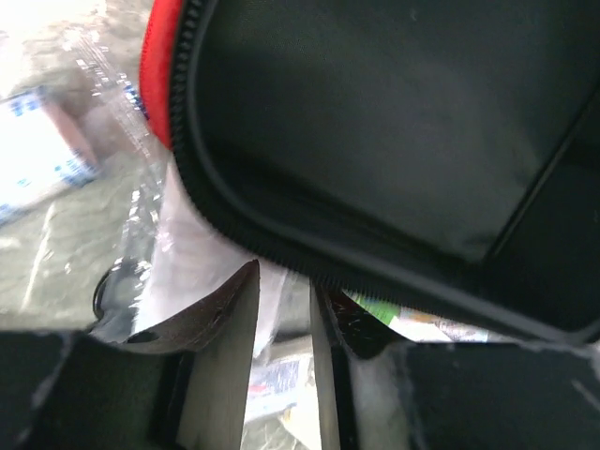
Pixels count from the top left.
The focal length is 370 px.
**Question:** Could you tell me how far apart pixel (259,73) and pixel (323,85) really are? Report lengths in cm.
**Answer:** Approximately 3.1 centimetres

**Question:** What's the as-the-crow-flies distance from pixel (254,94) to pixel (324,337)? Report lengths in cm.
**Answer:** Approximately 11.8 centimetres

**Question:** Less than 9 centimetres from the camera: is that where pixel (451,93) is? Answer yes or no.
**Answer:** No

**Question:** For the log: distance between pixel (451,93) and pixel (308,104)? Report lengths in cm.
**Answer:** Approximately 8.2 centimetres

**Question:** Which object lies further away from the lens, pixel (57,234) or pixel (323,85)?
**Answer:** Pixel (323,85)

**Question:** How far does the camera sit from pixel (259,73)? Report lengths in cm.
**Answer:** Approximately 15.7 centimetres

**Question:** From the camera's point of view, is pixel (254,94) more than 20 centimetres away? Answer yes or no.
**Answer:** No

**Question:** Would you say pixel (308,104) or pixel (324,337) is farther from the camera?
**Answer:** Pixel (308,104)

